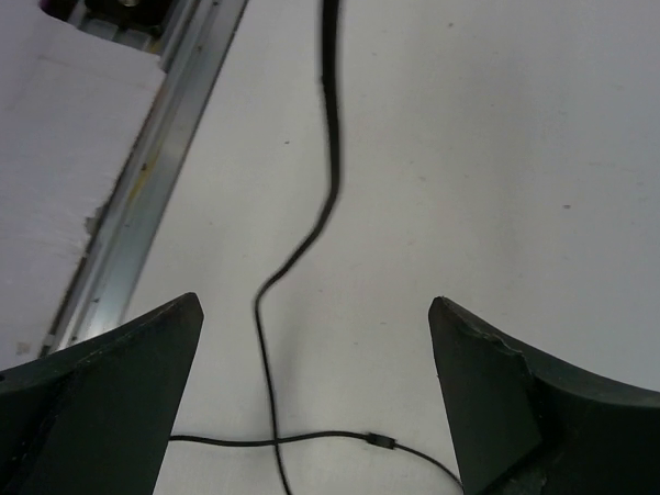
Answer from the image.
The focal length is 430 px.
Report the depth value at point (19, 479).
~0.065 m
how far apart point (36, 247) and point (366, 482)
~0.289 m
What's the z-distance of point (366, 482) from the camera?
~0.296 m
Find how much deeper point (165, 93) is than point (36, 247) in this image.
~0.071 m
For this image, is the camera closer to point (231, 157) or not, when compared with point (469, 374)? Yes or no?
no
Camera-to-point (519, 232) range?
~0.395 m
